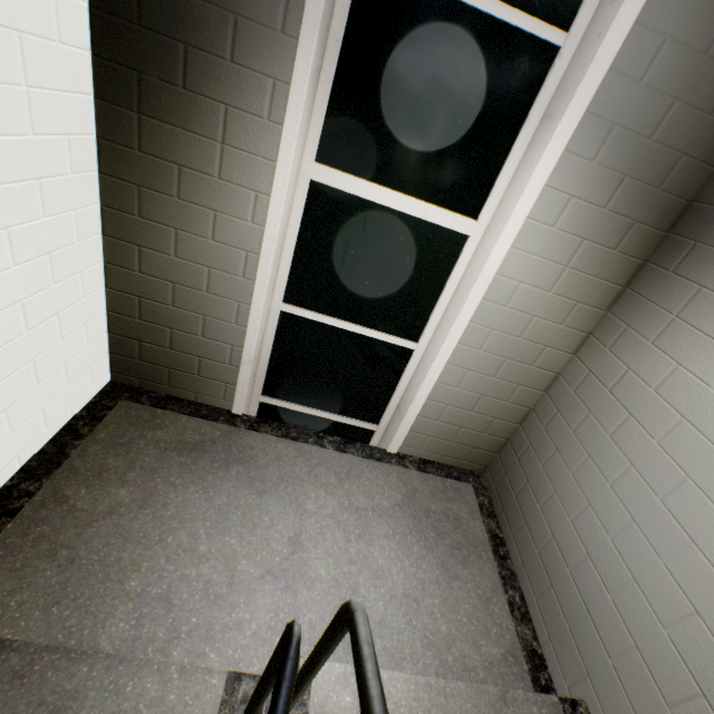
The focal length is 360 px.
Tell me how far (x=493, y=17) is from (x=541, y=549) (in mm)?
2856

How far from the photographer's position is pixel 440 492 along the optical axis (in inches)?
107

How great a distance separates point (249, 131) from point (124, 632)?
2.34 metres

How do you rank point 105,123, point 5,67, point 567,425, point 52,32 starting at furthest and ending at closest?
point 567,425 > point 105,123 > point 52,32 > point 5,67

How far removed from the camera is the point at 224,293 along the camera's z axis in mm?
2217

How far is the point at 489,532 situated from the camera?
255 centimetres

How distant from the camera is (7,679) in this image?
131cm

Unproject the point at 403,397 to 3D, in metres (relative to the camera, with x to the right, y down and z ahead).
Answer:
(0.36, 0.32, 2.78)

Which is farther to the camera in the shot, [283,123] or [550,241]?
[550,241]

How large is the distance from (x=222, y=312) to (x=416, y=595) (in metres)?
2.05

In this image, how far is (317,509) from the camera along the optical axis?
2271mm

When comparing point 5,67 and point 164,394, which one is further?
point 164,394

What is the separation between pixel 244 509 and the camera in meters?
2.12

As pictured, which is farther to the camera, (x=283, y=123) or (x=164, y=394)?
(x=164, y=394)

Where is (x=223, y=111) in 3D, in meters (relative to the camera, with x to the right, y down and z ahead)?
(-0.64, -1.18, 1.72)

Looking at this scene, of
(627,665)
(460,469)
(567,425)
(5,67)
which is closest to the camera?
(5,67)

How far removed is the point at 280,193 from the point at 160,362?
146 centimetres

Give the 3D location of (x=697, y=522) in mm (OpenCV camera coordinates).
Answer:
(1396, 678, 1462)

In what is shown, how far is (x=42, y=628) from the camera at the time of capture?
1449 millimetres

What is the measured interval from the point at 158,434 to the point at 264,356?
0.86 m

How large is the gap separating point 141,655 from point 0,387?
4.37 feet

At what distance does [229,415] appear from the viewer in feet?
8.77

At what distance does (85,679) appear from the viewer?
1372 mm
